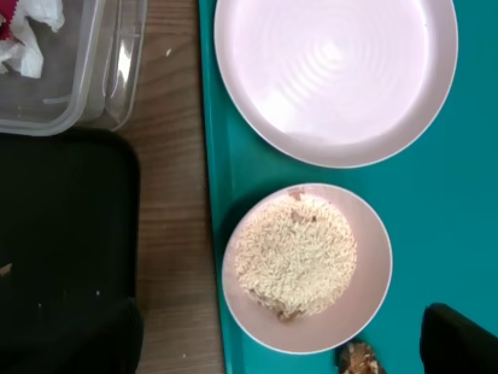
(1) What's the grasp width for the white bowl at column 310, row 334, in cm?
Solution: 12 cm or so.
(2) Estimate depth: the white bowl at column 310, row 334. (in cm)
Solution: Its depth is about 29 cm.
